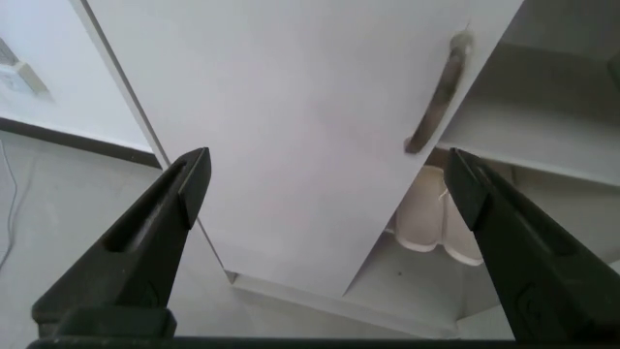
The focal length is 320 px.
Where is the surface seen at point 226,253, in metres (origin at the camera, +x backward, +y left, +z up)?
(-0.588, 0.154, -0.148)

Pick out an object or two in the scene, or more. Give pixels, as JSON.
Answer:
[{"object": "metal handle", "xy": [443, 93]}]

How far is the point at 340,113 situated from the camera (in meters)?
0.265

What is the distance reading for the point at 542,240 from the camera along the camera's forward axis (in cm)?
8.0

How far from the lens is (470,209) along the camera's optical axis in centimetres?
10.8

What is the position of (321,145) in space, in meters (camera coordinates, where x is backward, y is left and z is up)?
(-0.301, -0.012, 0.027)

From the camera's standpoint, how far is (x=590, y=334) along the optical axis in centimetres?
6.2

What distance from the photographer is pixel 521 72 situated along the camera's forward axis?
0.369 metres

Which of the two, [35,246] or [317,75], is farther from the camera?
[35,246]

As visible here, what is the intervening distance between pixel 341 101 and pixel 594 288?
8.13 inches

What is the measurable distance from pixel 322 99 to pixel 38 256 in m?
0.875

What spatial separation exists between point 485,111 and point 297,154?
21.4 cm

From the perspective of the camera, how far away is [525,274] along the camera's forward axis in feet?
0.262

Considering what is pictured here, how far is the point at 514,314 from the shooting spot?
0.279ft

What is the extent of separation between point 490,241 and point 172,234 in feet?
0.314

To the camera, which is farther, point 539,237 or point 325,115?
point 325,115

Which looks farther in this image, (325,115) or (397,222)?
(397,222)

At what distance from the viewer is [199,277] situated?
73.3cm
